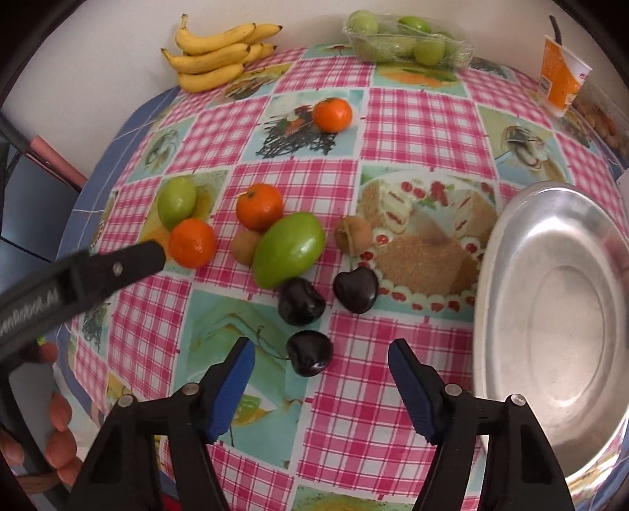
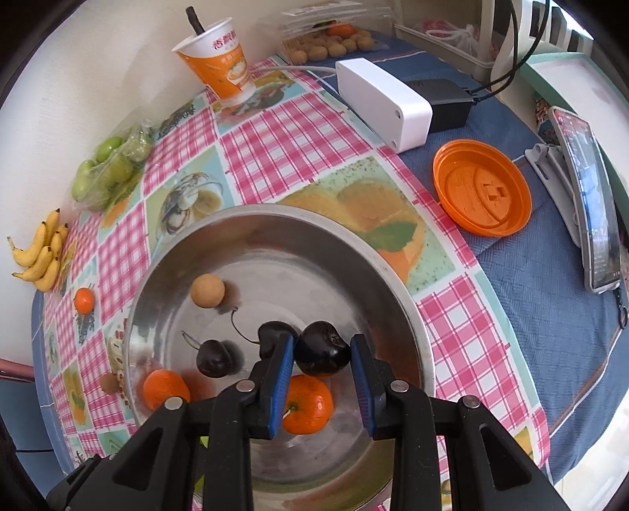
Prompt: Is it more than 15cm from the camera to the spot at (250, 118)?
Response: yes

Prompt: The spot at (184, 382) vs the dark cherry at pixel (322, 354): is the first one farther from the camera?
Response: yes

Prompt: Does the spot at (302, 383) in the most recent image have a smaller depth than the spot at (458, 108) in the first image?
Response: yes

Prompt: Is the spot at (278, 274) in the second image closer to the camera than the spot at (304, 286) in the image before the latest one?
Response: no

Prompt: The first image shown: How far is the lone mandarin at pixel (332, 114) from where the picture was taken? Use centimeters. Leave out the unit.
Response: 17.5

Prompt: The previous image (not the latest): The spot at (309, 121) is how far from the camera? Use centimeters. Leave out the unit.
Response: 21.2

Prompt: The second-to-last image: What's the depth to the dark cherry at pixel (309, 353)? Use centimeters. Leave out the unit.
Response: 13.0

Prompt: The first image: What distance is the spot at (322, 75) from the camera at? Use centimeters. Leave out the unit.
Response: 23.6

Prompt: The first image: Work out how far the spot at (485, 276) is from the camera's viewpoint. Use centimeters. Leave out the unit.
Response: 10.8

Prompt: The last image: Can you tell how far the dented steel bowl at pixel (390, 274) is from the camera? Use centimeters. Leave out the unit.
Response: 12.1

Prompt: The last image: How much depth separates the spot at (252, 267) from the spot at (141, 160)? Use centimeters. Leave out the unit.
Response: 8.4

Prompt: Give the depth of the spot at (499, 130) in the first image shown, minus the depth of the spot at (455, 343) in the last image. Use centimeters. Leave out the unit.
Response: 2.9

